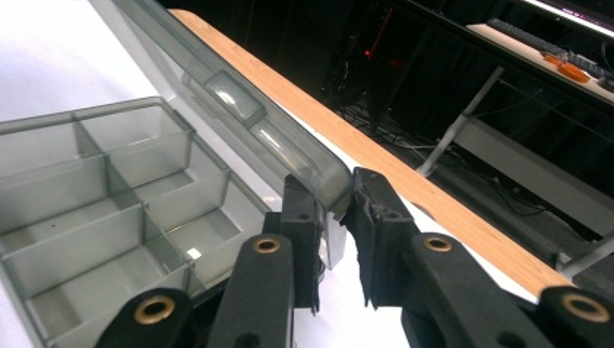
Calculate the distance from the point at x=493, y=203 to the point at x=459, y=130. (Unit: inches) Close to 19.0 inches.
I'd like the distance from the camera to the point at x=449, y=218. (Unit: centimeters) I'd say 37.9 centimeters.
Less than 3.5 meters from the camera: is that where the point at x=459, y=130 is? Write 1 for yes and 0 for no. 1
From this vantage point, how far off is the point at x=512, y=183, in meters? Around 1.802 meters.
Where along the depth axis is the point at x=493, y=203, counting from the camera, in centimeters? That's 168.8 centimeters.
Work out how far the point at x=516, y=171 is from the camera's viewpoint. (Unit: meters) That's 1.461 meters.
